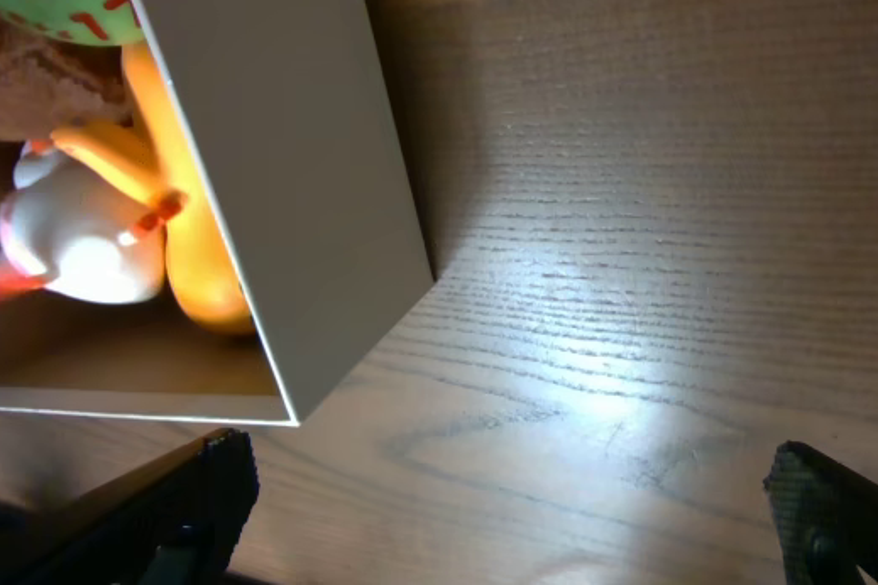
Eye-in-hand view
Compare the white toy seen at (75, 254) and the green ball seen at (75, 9): which is nearer the fingertips?

Closer one's the green ball.

Is the target, the orange toy seen at (142, 156), left or right of where the fingers are?

Left, that's it.

How far is it, along the gripper's heading, from the fingertips to the orange toy seen at (142, 156), in cm?

11.5cm along the approach axis.

To aim straight at the orange toy seen at (142, 156), how far up or down in the tool frame should the gripper travel, in cm?

Go 3.2cm up.

